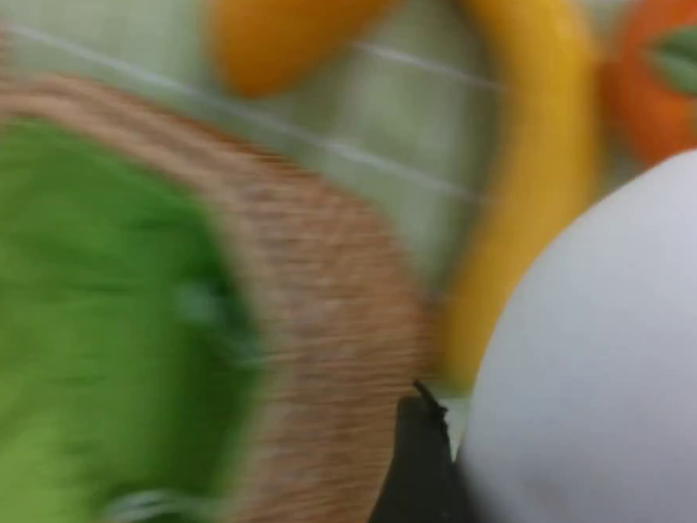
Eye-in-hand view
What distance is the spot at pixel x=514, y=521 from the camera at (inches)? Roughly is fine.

4 in

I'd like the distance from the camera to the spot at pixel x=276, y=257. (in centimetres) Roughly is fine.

20 cm

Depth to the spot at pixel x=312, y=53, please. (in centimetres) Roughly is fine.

29 cm

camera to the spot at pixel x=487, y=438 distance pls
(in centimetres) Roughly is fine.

10 cm

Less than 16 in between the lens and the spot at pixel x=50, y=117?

yes

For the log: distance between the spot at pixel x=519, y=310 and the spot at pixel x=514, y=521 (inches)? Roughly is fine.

1 in

